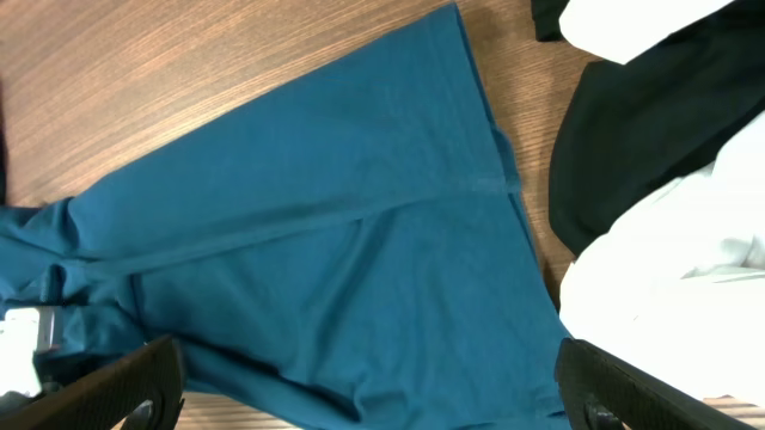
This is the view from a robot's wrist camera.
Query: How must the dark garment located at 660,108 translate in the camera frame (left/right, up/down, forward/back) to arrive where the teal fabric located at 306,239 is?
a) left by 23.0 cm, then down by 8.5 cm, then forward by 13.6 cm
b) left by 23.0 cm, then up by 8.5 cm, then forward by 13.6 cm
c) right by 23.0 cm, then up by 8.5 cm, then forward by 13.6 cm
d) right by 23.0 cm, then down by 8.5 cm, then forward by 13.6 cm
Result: a) left by 23.0 cm, then down by 8.5 cm, then forward by 13.6 cm
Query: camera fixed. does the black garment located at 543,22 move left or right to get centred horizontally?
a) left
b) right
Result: a) left
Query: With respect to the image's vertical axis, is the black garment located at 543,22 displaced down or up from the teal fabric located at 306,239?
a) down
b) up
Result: b) up
